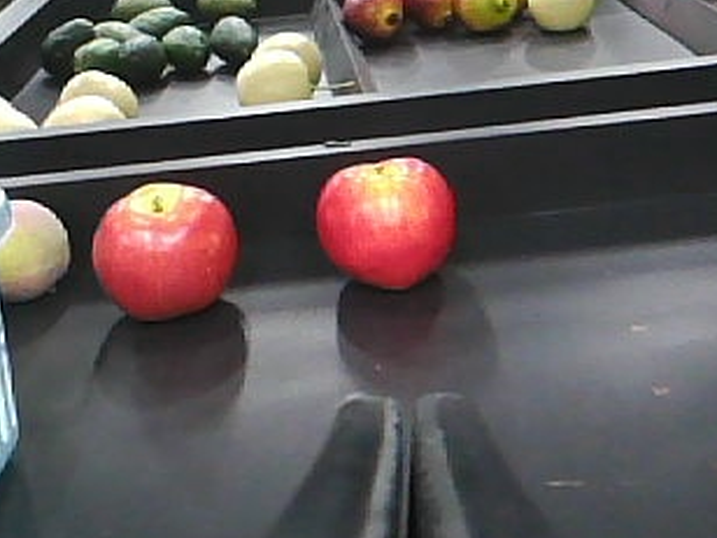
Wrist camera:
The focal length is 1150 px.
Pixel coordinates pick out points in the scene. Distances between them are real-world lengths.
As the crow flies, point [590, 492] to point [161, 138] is 557 mm.
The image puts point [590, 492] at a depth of 578 mm.
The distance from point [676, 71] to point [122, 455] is 592 mm.
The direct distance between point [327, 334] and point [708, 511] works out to 296 mm.
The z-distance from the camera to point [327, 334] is 771 mm.
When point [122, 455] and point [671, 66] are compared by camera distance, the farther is point [671, 66].
